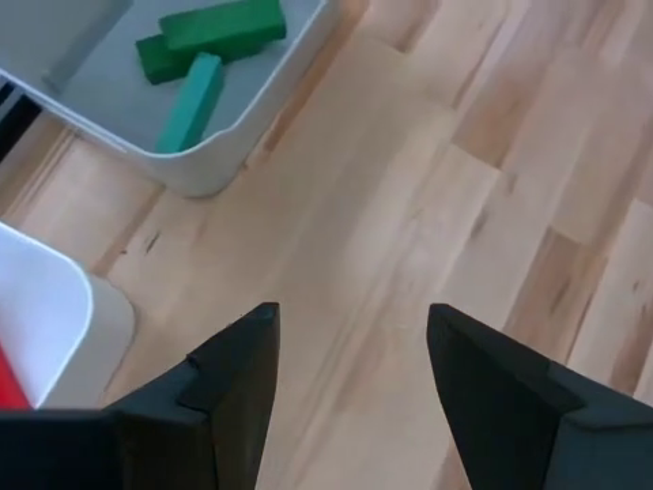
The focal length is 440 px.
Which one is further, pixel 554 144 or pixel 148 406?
pixel 554 144

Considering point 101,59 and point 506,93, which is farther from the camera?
point 506,93

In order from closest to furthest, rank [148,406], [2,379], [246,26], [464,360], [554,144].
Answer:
1. [148,406]
2. [464,360]
3. [2,379]
4. [246,26]
5. [554,144]

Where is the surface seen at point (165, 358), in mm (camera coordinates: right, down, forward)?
(-92, 65, 248)

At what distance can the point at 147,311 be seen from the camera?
254 mm

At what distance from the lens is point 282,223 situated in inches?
10.76

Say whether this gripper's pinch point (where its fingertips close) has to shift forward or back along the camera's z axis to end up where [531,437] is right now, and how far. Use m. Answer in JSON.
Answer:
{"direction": "back", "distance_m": 0.043}

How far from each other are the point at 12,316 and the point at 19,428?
0.264m

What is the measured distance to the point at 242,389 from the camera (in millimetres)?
69

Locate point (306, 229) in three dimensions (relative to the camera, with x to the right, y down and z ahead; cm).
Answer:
(-1.2, -1.0, 27.4)

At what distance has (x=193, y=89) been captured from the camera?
0.262m

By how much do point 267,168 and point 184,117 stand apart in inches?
2.26

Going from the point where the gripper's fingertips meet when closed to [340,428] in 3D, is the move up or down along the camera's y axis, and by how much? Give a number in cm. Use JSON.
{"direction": "down", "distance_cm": 8.4}

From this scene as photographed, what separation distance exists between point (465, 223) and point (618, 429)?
242 mm

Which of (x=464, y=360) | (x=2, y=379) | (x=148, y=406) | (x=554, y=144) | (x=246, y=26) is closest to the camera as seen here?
(x=148, y=406)

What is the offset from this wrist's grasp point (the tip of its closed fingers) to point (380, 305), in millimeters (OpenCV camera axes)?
(24, 16, 157)

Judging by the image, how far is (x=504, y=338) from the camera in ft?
0.285

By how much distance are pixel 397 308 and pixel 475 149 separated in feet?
0.397

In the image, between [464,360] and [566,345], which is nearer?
[464,360]

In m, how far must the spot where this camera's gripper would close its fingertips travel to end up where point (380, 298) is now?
0.160

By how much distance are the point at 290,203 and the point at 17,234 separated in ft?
0.473

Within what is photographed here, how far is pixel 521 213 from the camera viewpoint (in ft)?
0.947

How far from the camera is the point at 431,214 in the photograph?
283 millimetres

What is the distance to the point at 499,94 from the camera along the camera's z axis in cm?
30.8

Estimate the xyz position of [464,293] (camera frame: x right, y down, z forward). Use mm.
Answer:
(85, 30, 273)

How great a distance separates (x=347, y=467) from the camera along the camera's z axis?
9.59 inches

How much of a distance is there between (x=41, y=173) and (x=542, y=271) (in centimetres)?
31.9
